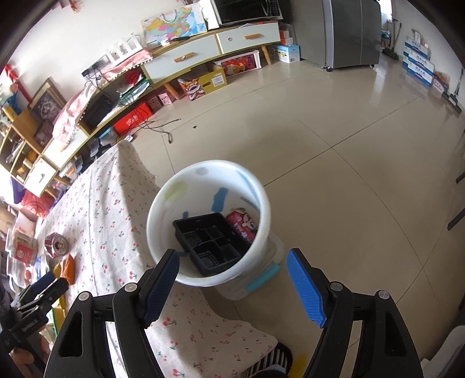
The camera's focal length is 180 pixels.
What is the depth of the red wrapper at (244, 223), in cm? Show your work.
Physical size ≈ 4.1 cm
Opposite edges: (236, 231), (251, 218)
Apparent size = sqrt((251 - 236)^2 + (231 - 218)^2) = 20 px
Distance from the camera = focal length * physical size / apparent size = 180 * 4.1 / 20 = 36.9 cm
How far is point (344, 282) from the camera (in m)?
0.41
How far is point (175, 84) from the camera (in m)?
0.94
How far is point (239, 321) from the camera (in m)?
0.31
